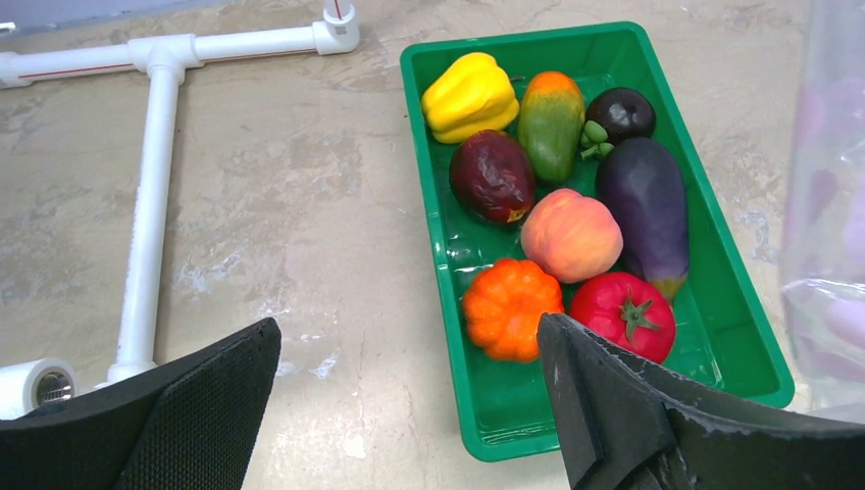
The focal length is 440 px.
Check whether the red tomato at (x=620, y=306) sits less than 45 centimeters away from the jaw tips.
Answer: Yes
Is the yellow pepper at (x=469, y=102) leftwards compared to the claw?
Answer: No
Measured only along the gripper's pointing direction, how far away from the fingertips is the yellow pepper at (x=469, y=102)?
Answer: ~28.5 centimeters
